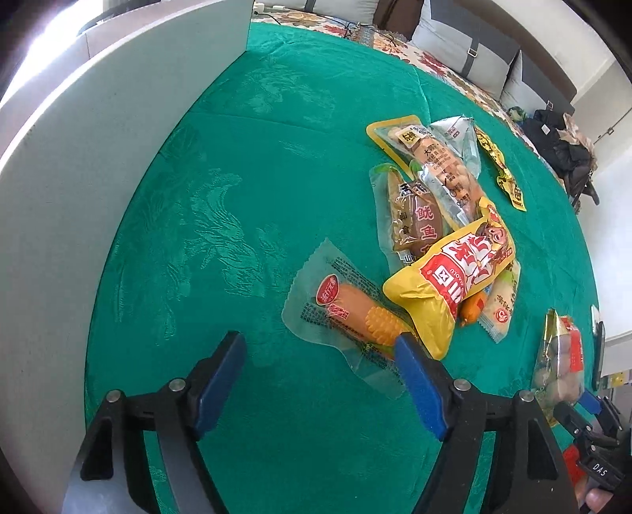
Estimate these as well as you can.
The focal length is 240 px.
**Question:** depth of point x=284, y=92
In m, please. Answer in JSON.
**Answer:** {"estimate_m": 0.198}

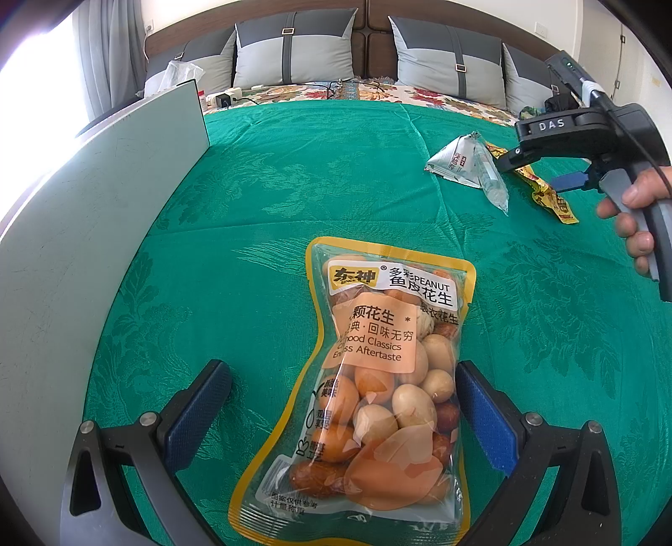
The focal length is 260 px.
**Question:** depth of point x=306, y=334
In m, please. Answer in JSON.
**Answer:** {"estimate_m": 0.124}

